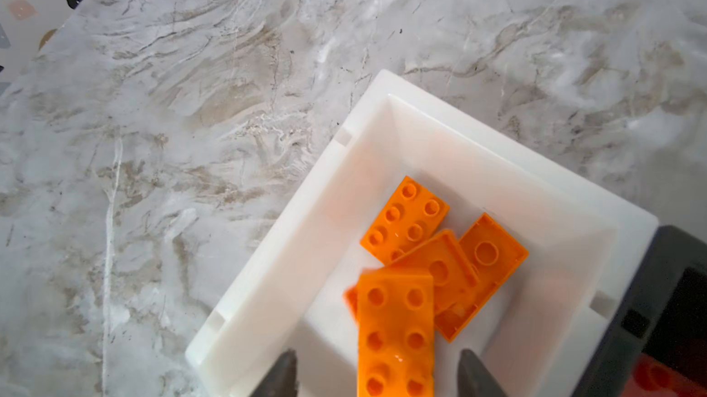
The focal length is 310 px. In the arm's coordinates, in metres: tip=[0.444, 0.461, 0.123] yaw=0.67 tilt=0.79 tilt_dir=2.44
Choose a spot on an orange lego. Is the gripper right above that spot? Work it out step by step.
Orange lego: pixel (394, 293)
Spot straight below the gripper: (396, 343)
Error right in the picture ~ 0.000 m
Error up in the picture ~ 0.021 m
Picture right, in the arm's axes = (cos(yaw), sin(yaw)) = (cos(0.67), sin(0.67)) = (0.784, 0.621)
Picture up, in the arm's axes = (-sin(yaw), cos(yaw)) = (-0.621, 0.784)
Move = error right * picture right + error up * picture up = 0.000 * (0.784, 0.621) + 0.021 * (-0.621, 0.784) = (-0.013, 0.016) m
Goal = tip + move = (0.444, 0.461) + (-0.013, 0.016) = (0.431, 0.477) m
Distance to move = sqrt((-0.013)**2 + 0.016**2) = 0.021 m
Lined up (within 0.02 m)? 0.021 >= 0.02, so no
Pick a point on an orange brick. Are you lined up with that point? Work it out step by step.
Orange brick: pixel (437, 256)
Spot straight below the gripper: (396, 343)
Error right in the picture ~ 0.022 m
Error up in the picture ~ 0.039 m
Picture right, in the arm's axes = (cos(yaw), sin(yaw)) = (cos(0.67), sin(0.67)) = (0.784, 0.621)
Picture up, in the arm's axes = (-sin(yaw), cos(yaw)) = (-0.621, 0.784)
Move = error right * picture right + error up * picture up = 0.022 * (0.784, 0.621) + 0.039 * (-0.621, 0.784) = (-0.007, 0.044) m
Goal = tip + move = (0.444, 0.461) + (-0.007, 0.044) = (0.437, 0.505) m
Distance to move = sqrt((-0.007)**2 + 0.044**2) = 0.045 m
Lined up (within 0.02 m)? 0.045 >= 0.02, so no
